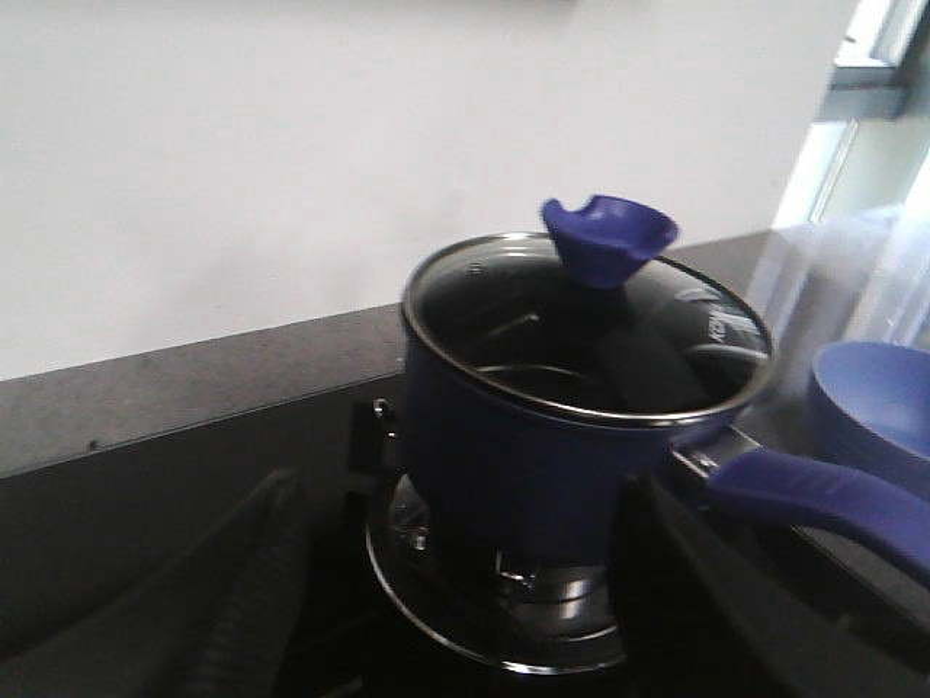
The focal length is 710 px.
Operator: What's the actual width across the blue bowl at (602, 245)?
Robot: Around 4.9 cm across.
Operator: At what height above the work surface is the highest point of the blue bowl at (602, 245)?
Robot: Its top is 19.5 cm up.
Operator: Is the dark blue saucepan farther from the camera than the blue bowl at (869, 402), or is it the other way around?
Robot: The farther one is the blue bowl.
